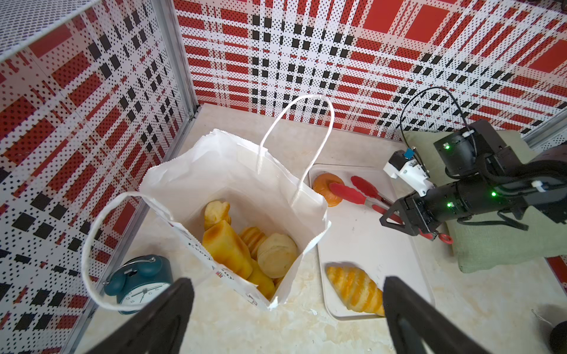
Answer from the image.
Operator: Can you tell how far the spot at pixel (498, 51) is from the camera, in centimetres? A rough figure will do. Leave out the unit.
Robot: 52
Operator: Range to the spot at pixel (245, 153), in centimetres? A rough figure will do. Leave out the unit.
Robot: 30
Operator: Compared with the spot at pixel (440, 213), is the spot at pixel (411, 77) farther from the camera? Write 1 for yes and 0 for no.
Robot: 1
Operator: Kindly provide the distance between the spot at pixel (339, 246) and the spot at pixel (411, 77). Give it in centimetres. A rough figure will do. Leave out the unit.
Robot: 52
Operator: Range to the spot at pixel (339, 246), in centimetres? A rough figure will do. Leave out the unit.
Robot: 50
